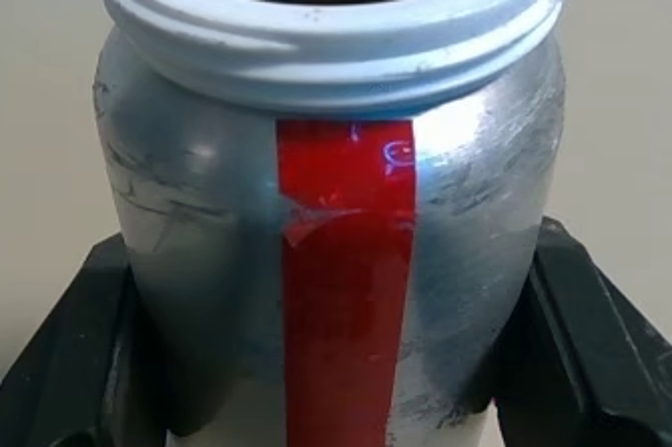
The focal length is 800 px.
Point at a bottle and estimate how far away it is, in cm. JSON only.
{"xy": [329, 195], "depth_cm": 7.1}
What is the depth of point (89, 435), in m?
0.078
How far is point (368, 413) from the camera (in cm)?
9.0
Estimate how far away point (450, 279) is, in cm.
8.0
